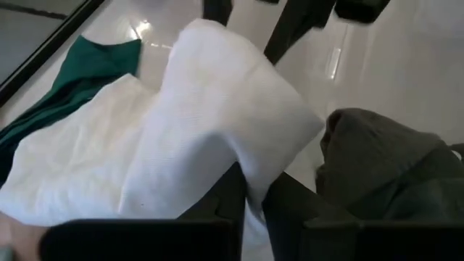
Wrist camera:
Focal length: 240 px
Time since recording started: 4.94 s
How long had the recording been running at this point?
The recording had been running for 4.94 s.

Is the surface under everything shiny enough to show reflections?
Yes, the pale surface shows bright reflections.

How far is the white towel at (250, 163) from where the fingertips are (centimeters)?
2.4

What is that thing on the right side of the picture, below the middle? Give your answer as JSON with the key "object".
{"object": "a crumpled dark greyish-brown cloth"}

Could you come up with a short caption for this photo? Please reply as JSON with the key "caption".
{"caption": "A gripper's view of crumpled cloths on a shiny pale surface"}

